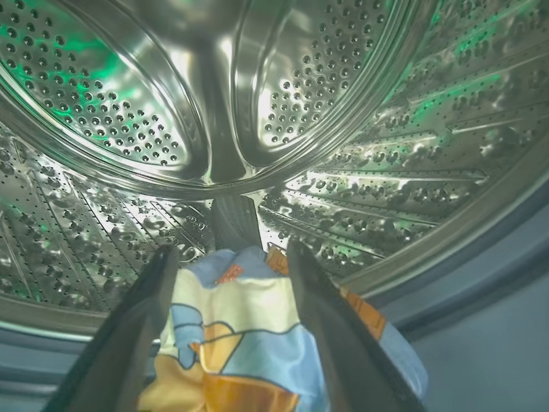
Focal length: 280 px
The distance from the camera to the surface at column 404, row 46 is 28.5cm.
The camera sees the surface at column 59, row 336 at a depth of 15.3cm.
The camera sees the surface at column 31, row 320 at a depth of 14.8cm.
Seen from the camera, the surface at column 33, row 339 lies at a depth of 14.4cm.
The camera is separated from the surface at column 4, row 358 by 12.9cm.
